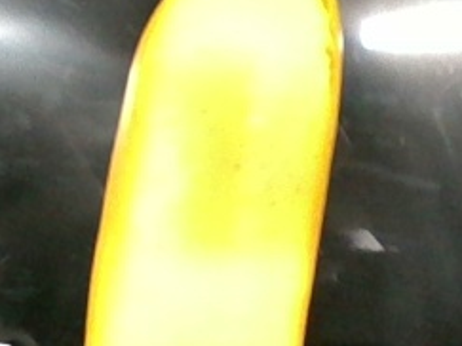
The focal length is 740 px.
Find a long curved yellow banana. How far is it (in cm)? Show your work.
Position in the image: (215, 192)
Edges: (99, 230), (317, 248)
Size in the image = √((317 - 99)² + (248 - 230)²) = 219 px
Actual size ≈ 3.3 cm
Depth = focal length × actual size / size in the image = 740 × 3.3 / 219 = 11.2 cm
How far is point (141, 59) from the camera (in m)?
0.114
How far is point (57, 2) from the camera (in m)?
0.166
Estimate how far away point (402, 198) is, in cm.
17.2
